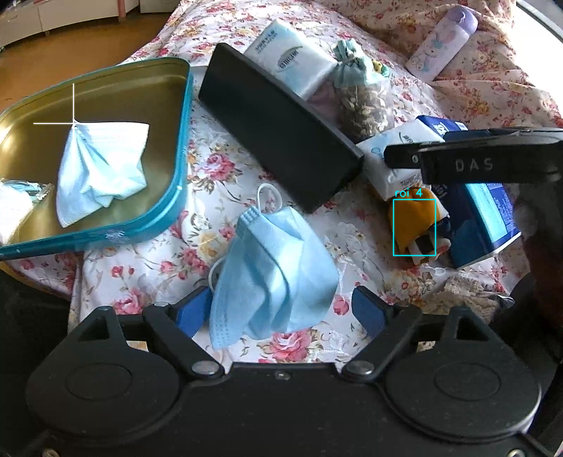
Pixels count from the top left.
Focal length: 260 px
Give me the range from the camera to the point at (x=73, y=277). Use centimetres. 20.1 cm
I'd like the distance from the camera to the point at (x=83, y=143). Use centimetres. 15.3 cm
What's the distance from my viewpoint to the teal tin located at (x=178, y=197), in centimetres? 16.7 cm
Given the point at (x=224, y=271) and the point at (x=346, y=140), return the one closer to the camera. the point at (x=224, y=271)
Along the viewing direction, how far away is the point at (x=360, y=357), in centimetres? 6.3 cm
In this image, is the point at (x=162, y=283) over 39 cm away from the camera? nope
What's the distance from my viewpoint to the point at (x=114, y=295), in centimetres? 15.7 cm
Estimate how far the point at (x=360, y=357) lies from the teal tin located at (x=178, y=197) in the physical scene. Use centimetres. 14.9 cm
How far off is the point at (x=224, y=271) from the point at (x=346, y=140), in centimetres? 11.8 cm
